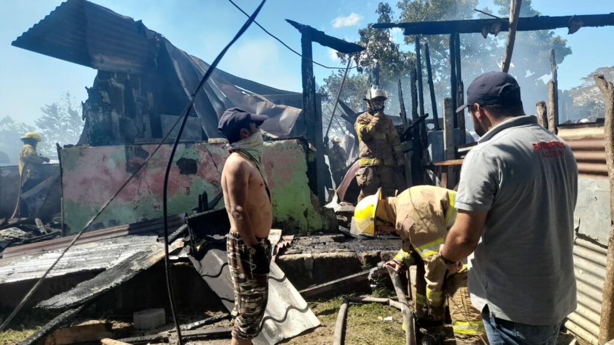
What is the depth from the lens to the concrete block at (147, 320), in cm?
356.8
